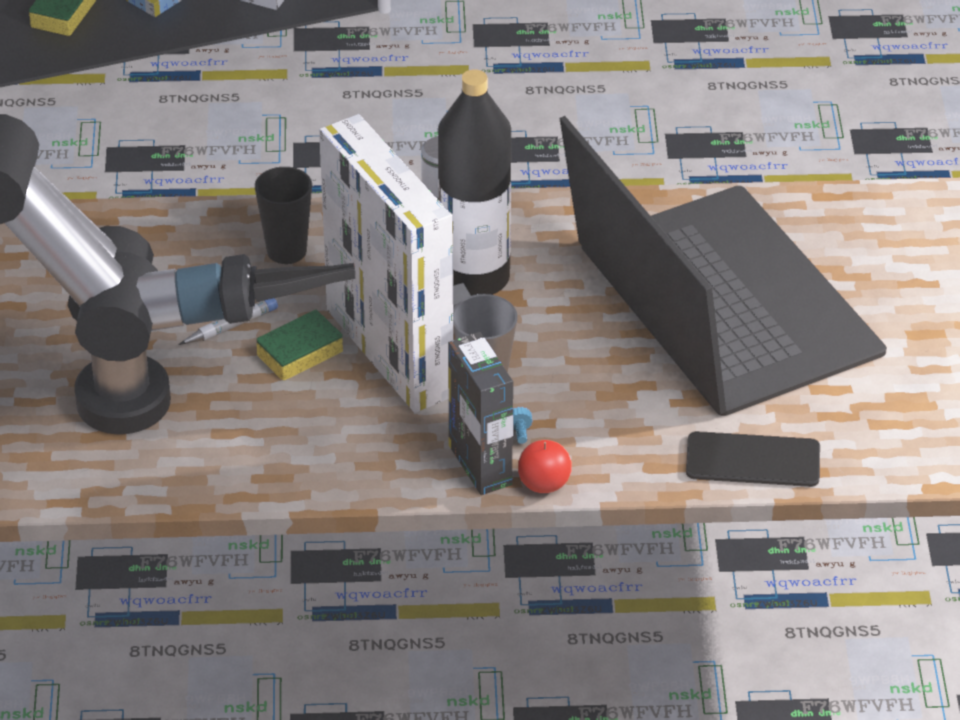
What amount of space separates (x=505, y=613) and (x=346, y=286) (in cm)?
77.7

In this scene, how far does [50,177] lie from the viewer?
5.185 meters

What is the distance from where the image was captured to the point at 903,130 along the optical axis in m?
5.271

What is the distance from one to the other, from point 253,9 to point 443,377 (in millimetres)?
1789

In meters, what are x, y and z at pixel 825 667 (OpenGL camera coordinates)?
(0.471, -0.419, -4.438)

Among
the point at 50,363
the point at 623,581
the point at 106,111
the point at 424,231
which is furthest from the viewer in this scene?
the point at 106,111

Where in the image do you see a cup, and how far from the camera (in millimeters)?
[284, 212], 3978 millimeters

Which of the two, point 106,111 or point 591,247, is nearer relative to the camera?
point 591,247

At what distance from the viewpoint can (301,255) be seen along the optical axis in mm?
4049

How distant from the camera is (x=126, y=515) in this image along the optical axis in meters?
3.735

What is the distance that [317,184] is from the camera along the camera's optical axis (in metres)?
5.173

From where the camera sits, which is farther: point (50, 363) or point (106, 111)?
point (106, 111)

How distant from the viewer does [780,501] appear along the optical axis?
147.72 inches

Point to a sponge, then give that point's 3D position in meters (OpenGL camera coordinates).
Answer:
(299, 345), at (-0.216, 0.017, -3.899)

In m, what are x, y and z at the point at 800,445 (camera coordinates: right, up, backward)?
(0.375, -0.100, -3.807)

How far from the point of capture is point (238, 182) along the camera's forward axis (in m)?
5.176

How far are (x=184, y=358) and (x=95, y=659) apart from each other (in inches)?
27.02

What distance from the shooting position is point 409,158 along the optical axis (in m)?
5.220

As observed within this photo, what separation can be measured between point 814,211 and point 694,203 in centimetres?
15.3
